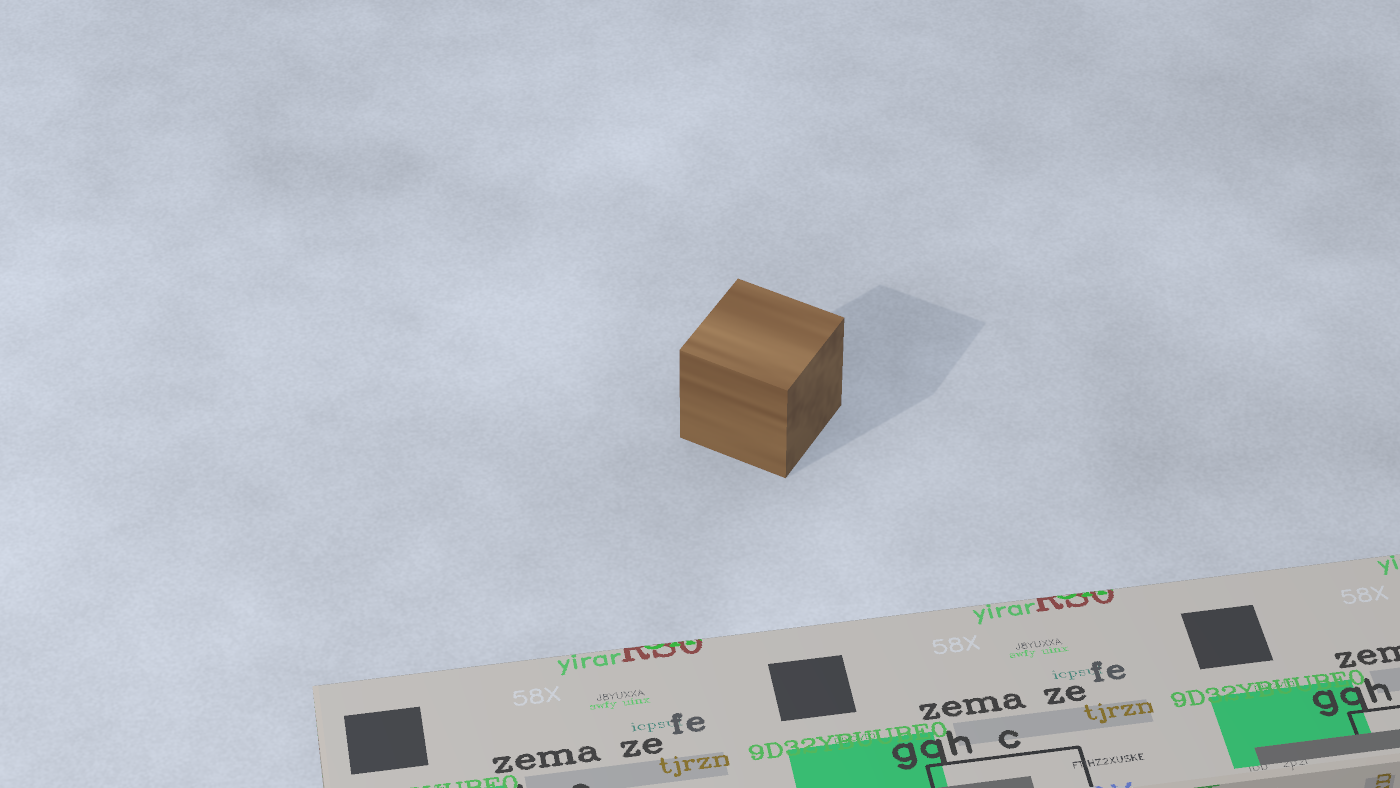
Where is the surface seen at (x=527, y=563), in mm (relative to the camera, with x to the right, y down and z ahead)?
(-31, 30, 669)

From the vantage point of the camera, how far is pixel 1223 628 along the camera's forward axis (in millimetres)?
536

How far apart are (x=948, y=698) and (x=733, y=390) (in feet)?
0.521

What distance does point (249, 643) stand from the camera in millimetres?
655

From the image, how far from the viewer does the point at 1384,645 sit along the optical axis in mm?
533

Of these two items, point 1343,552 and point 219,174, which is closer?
point 1343,552

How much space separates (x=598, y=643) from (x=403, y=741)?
136 mm

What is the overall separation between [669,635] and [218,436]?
0.097m

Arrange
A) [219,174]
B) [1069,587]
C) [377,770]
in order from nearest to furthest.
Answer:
1. [377,770]
2. [1069,587]
3. [219,174]

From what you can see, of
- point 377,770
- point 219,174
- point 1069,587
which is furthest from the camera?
point 219,174

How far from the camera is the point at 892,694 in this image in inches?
20.73

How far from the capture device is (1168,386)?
702 millimetres

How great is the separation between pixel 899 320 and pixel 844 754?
0.680 feet

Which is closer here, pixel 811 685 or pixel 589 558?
pixel 811 685

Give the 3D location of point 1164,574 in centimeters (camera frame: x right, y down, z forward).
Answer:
(8.3, 3.2, 66.7)

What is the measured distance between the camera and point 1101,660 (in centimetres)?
53.1

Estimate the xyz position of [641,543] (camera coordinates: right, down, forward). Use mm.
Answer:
(-10, 27, 672)

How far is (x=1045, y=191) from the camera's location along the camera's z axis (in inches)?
29.23

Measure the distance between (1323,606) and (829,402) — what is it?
0.169m

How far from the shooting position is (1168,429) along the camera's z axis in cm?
69.3

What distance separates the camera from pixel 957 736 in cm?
52.1
